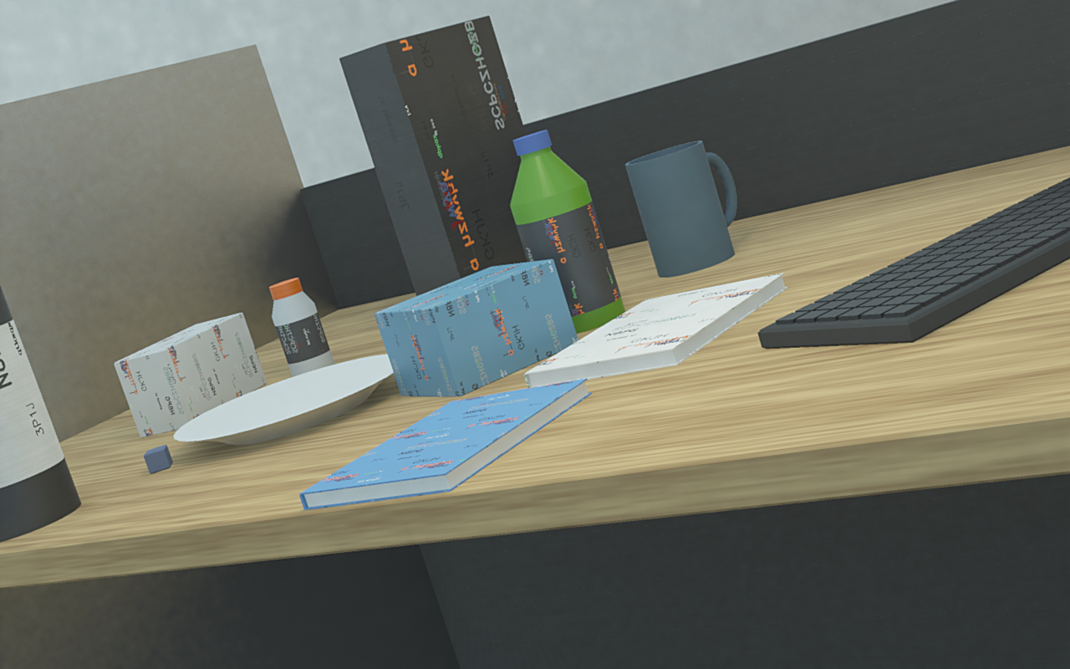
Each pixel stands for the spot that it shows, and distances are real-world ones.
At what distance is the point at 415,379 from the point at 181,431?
22.2 cm

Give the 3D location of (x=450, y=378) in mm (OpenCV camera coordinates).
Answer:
(-65, 33, 1212)

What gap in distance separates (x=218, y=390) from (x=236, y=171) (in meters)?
0.462

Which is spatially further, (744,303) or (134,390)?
(134,390)

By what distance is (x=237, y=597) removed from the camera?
1.790 m

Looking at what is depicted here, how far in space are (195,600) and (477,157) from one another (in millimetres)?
595

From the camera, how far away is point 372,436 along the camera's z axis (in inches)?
45.89

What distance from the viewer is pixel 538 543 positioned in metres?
1.960

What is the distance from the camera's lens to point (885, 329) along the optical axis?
95.6 centimetres

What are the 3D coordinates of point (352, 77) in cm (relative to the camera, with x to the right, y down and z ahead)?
(-17.0, -23.9, 147.8)

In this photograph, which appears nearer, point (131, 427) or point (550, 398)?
point (550, 398)

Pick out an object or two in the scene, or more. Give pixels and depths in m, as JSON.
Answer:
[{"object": "book", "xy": [657, 332], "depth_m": 1.154}]

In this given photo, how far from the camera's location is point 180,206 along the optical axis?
1.813m

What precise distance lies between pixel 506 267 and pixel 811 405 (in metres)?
0.467

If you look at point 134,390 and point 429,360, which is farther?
point 134,390

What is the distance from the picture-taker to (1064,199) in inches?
45.07

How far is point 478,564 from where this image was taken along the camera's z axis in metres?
2.020

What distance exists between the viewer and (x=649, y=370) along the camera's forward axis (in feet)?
3.589
